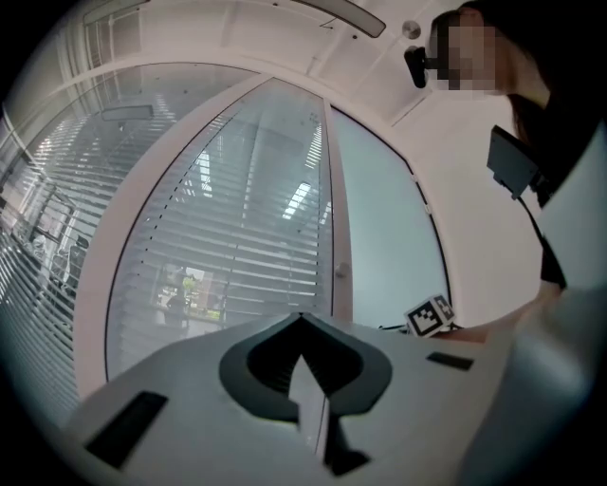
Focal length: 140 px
[request] As seen in the photo, which lies farther from the camera: point (185, 200) or point (272, 175)?
[reply] Point (272, 175).
[request] Along the viewing direction, how far away is point (401, 184) (mm)?
[reply] 869 mm.
[request] Give me the depth of point (239, 251). (Unit: mm)
[reply] 238 mm.
[request] How far is point (236, 243) from where the picture was taken (mm)?
[reply] 240 mm.
[request] camera to point (182, 214) distance pls
(Unit: mm)
[reply] 209 mm.
[request] How far into the scene is point (395, 162), counting from the camera (mm)?
[reply] 961 mm.
[request] How far is point (182, 214) located from point (236, 243) (mm)?
[reply] 115 mm.
